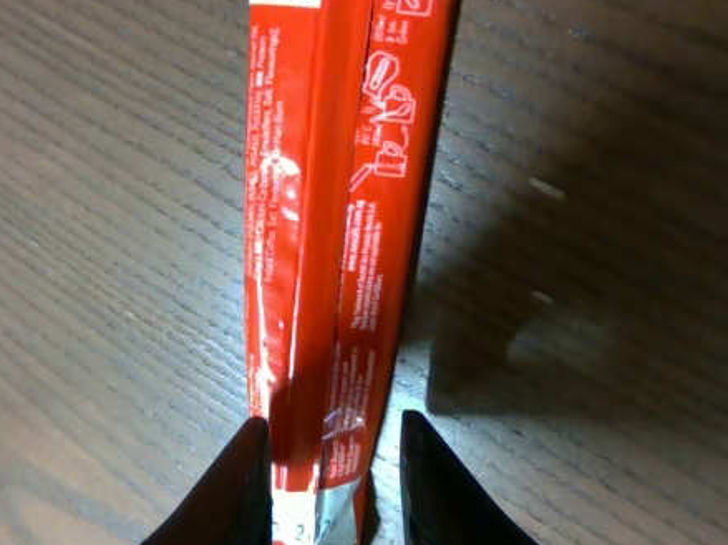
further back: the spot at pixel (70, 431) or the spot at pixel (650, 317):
spot at pixel (70, 431)
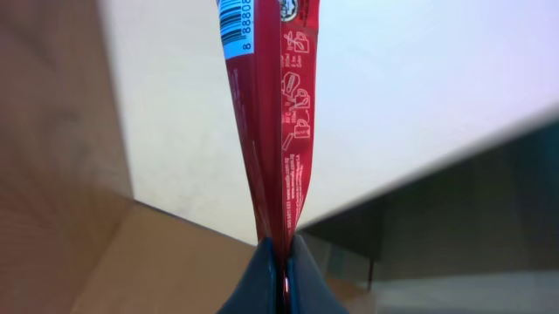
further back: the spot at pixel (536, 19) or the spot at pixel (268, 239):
spot at pixel (536, 19)
